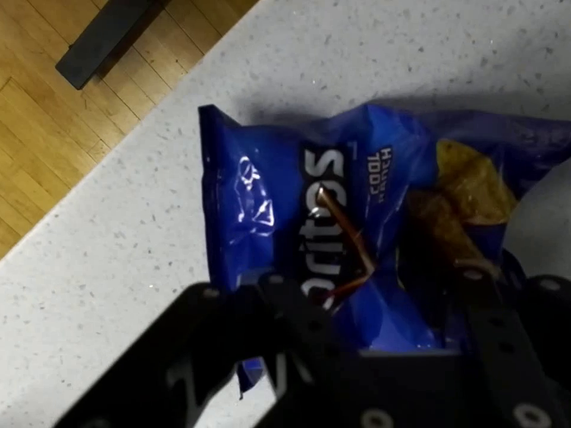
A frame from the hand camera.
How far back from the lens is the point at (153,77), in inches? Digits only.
41.8
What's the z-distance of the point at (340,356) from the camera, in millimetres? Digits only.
86
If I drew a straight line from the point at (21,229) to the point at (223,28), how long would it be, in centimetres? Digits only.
83.2
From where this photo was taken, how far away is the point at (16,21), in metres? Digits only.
1.030
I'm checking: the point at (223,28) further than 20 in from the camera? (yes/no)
yes
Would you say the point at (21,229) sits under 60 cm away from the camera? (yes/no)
no
